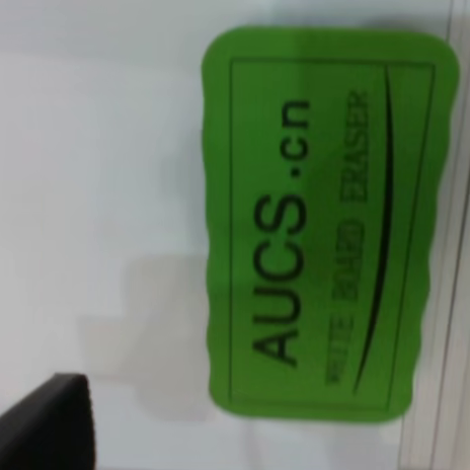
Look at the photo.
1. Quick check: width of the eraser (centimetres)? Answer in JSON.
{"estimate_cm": 6.3}
